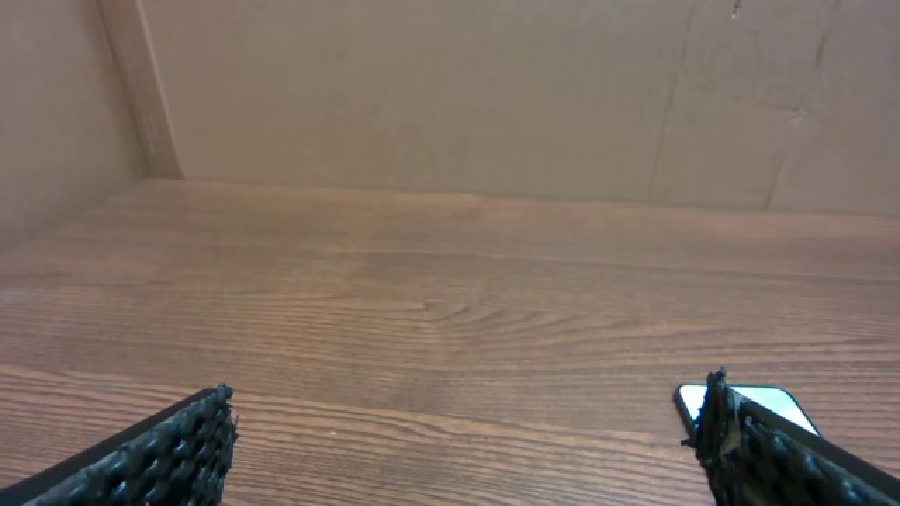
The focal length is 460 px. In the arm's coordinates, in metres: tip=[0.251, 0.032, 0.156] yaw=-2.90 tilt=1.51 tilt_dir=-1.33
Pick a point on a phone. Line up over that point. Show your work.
Phone: pixel (776, 398)
Going straight down, the gripper lands: below the image
Gap right in the image ≈ 0.218 m
Gap up in the image ≈ 0.147 m
Image right, in the arm's axes = (cos(yaw), sin(yaw)) = (cos(-2.90), sin(-2.90)) = (-0.971, -0.239)
Image up, in the arm's axes = (-sin(yaw), cos(yaw)) = (0.239, -0.971)
Move = gap right × image right + gap up × image up = 0.218 × (-0.971, -0.239) + 0.147 × (0.239, -0.971) = (-0.177, -0.195) m
Goal = tip + move = (0.251, 0.032) + (-0.177, -0.195) = (0.074, -0.163) m
Distance to move = √((-0.177)² + (-0.195)²) = 0.263 m
Already lined up (within 0.02 m)? 0.263 ≥ 0.02, so no
